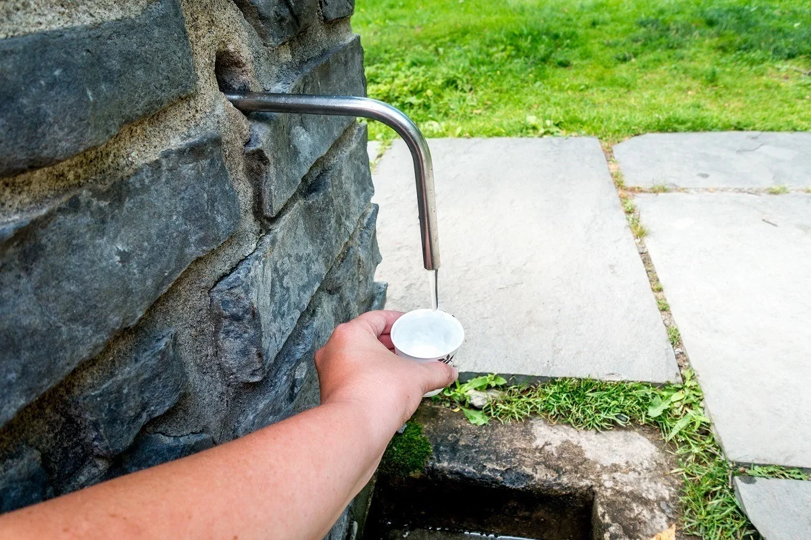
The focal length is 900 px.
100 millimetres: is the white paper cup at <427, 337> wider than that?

no

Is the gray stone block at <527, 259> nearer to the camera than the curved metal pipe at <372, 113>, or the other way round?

the curved metal pipe

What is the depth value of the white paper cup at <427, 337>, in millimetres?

975 millimetres

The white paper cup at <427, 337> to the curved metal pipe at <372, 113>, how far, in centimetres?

27.4 centimetres

